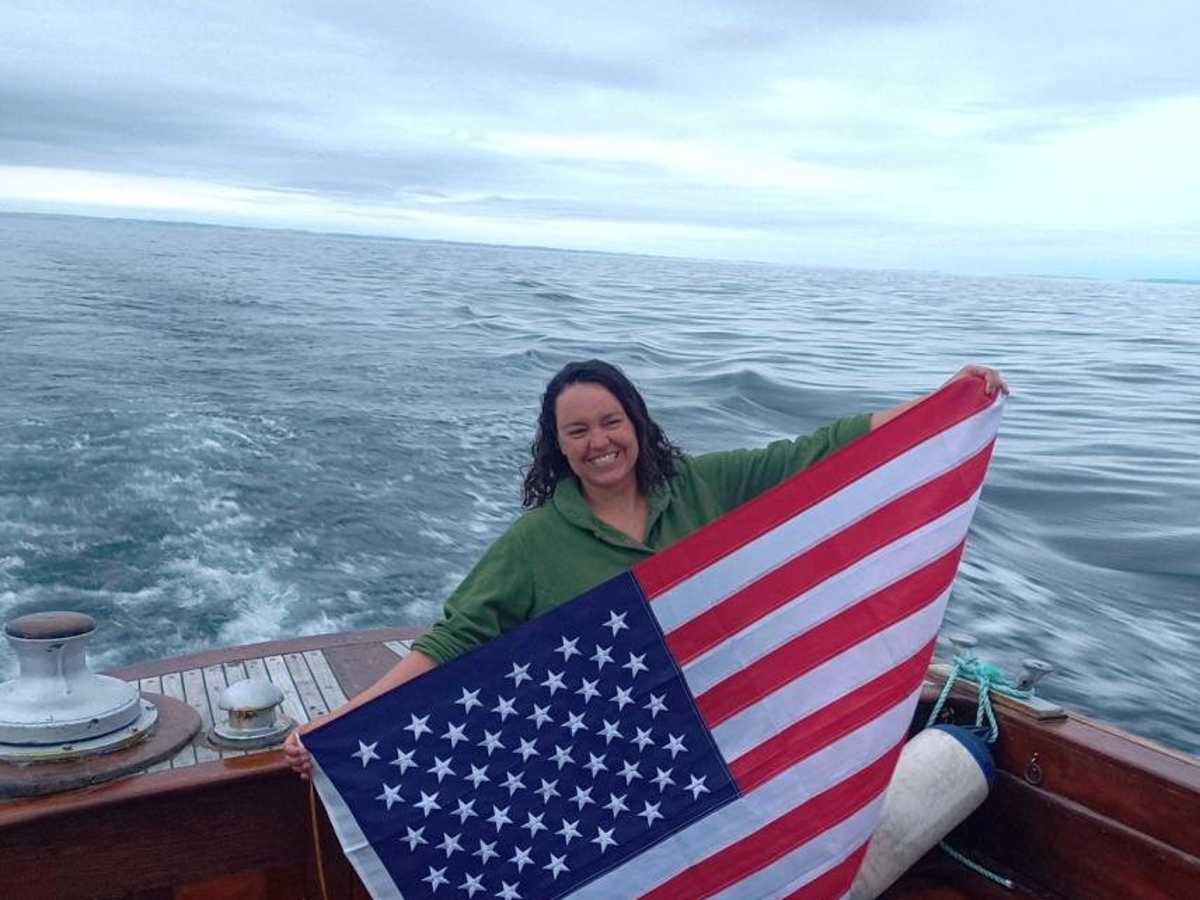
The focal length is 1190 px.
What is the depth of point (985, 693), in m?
2.54
